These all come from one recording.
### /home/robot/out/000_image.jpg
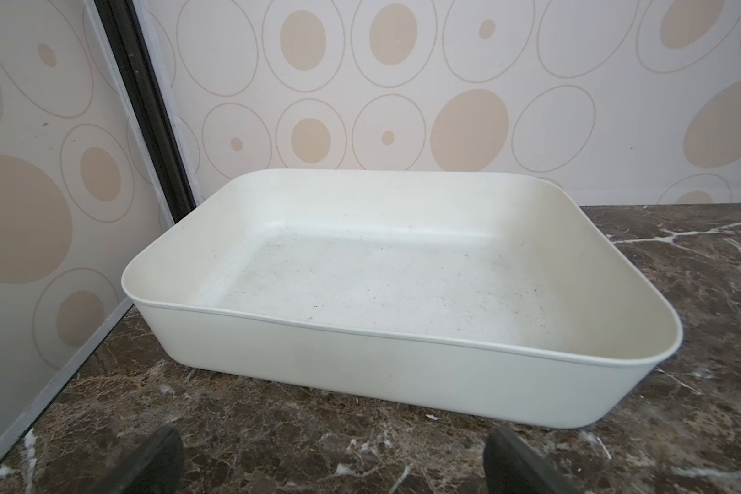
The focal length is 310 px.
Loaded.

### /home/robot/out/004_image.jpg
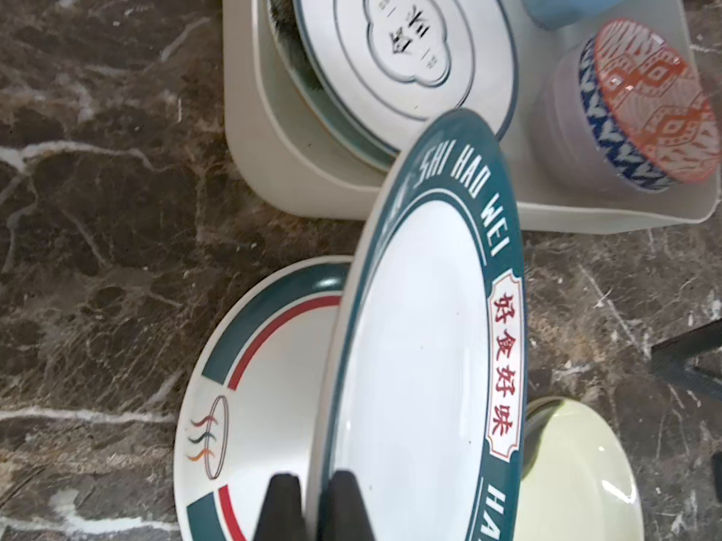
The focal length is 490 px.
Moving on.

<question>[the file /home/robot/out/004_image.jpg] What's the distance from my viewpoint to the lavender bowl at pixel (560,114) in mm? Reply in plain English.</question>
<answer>The z-distance from the camera to the lavender bowl at pixel (560,114) is 333 mm.</answer>
